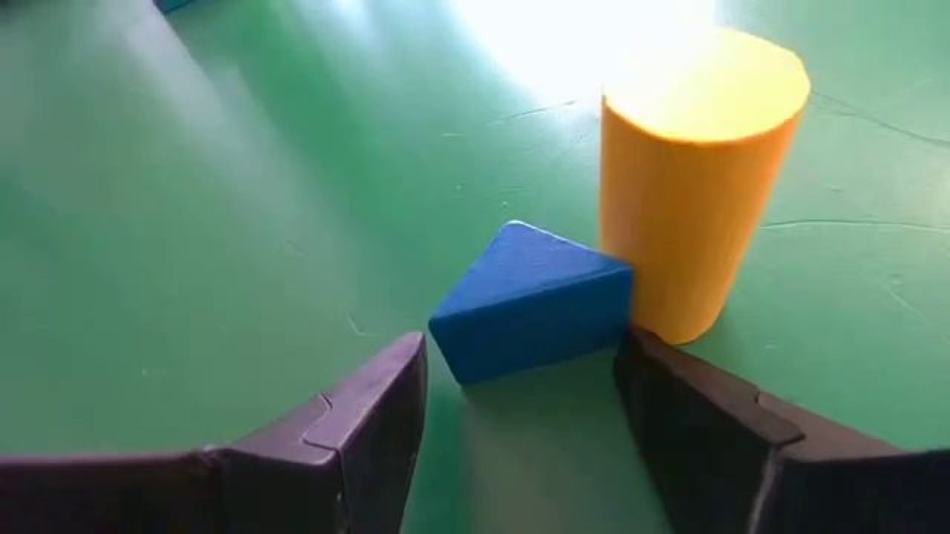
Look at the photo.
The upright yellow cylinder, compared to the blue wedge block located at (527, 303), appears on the right side in the image.
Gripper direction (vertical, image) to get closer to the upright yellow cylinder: up.
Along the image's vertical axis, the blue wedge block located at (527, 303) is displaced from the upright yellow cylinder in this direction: down.
